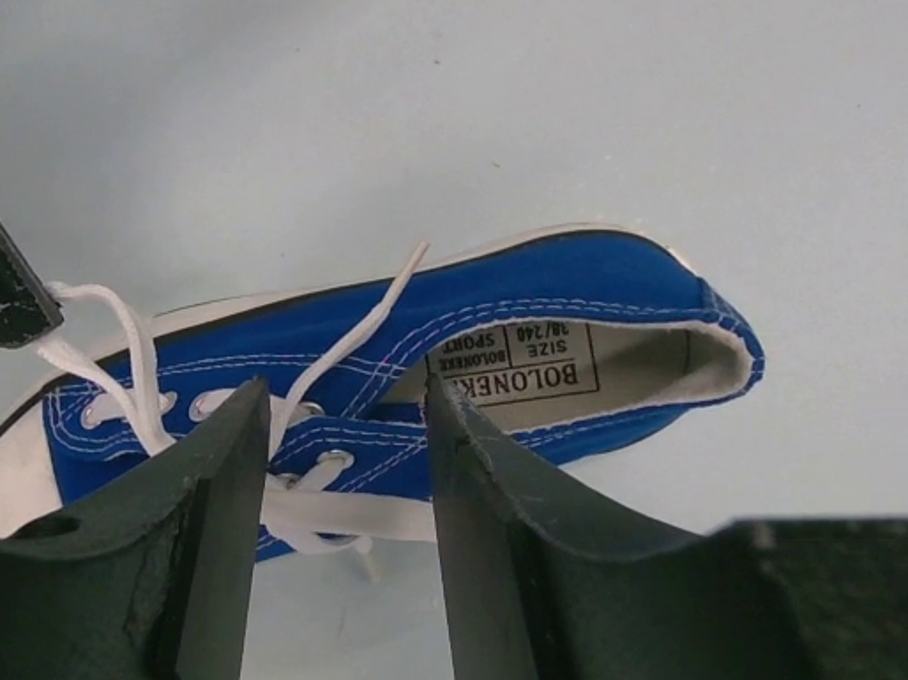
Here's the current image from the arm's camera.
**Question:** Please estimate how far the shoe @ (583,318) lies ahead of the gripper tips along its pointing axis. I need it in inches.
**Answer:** Approximately 0.7 inches.

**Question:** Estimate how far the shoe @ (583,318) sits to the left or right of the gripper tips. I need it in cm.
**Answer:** 5.3 centimetres to the right, more or less.

